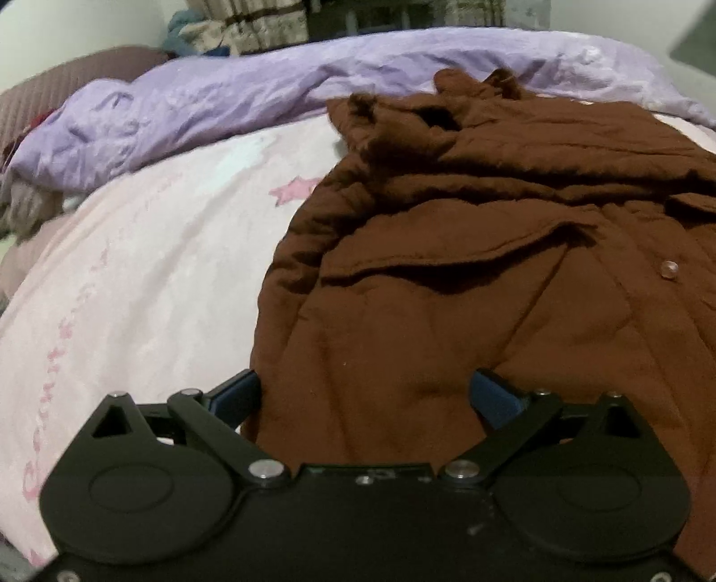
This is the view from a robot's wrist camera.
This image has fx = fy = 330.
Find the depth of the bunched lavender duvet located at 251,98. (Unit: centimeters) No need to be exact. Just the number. 48
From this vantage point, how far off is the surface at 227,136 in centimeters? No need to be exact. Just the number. 48
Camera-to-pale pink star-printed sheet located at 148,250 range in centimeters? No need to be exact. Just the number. 28
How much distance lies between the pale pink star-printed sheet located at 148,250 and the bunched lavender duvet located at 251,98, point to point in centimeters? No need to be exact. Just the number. 35
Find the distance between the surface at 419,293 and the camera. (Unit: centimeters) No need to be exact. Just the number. 17
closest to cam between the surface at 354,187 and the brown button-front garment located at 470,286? brown button-front garment located at 470,286
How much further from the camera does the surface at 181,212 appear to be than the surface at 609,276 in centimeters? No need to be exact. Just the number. 17
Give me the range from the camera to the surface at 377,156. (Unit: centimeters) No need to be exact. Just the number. 20
